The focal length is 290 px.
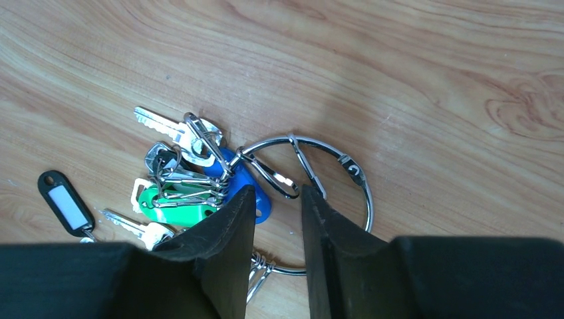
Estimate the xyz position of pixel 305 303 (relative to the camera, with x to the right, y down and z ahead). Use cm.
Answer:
(1.6, 8.9, 17.4)

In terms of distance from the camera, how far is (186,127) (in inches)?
5.96

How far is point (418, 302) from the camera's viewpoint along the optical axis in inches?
1.18

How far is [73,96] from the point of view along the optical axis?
0.534 feet

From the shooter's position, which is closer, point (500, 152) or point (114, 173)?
point (500, 152)

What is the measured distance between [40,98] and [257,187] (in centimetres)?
14.0

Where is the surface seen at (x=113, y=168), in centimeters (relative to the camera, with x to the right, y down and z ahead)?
(-10.1, 0.6, 17.2)

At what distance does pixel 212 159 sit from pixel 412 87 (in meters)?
0.103

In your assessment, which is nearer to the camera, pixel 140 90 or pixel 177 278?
pixel 177 278

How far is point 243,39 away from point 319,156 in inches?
2.65

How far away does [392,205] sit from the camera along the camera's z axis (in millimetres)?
144

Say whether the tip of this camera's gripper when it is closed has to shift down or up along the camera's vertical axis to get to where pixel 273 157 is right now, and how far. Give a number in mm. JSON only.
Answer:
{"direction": "up", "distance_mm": 18}

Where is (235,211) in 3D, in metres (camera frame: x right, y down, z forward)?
(-0.016, 0.020, 0.105)

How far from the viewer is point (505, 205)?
13.4 cm

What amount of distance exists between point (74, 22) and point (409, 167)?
0.187 m

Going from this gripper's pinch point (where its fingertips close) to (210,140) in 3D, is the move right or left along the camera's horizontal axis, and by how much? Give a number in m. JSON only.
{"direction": "left", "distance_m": 0.029}

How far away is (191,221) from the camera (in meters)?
0.165

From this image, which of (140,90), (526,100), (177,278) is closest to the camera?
(177,278)

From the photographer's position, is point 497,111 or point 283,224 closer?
point 497,111

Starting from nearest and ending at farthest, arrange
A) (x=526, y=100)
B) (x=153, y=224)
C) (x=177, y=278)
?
(x=177, y=278)
(x=526, y=100)
(x=153, y=224)

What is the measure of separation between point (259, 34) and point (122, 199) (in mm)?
130

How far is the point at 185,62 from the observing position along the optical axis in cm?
14.4

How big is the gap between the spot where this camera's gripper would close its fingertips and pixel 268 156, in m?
0.019

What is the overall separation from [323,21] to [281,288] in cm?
14.9

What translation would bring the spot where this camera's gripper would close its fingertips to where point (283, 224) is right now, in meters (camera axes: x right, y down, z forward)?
(0.008, 0.020, 0.011)

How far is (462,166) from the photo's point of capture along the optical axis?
5.21 inches

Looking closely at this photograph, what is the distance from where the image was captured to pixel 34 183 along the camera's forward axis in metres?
0.189
